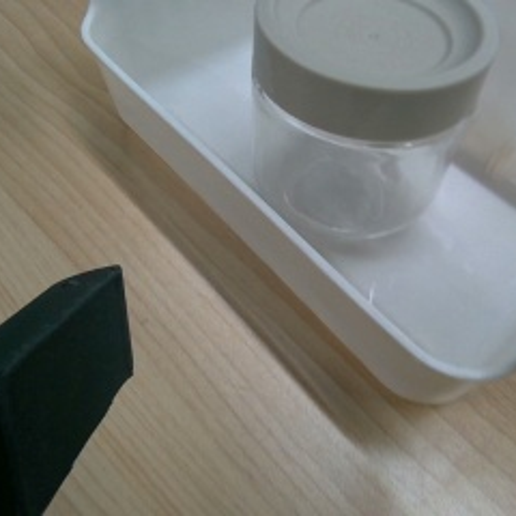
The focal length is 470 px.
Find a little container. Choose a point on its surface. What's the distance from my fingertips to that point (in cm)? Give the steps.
Where the fingertips would meet: at (339, 284), depth ≈ 11.2 cm
Little container: at (370, 67), depth ≈ 14.2 cm
Forward = object depth - fingertip depth = 14.2 - 11.2 = 3.0 cm
Right of the fingertips ≈ 1.2 cm
Down from the fingertips ≈ -6.4 cm
Distance = √(forward² + right² + down²) = √(3.0² + 1.2² + (-6.4)²) = 7.2 cm
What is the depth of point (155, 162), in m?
0.231
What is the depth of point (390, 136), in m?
0.140
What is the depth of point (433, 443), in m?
0.165
